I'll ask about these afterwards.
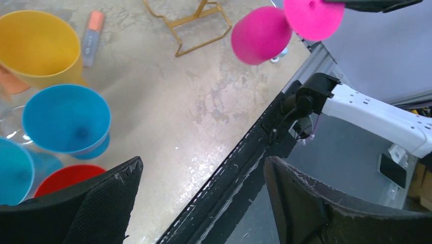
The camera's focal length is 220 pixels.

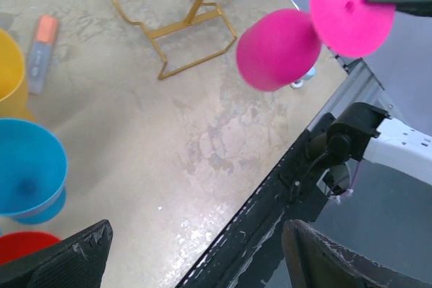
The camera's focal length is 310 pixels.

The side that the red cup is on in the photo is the left.
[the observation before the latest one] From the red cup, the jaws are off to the right as seen in the photo.
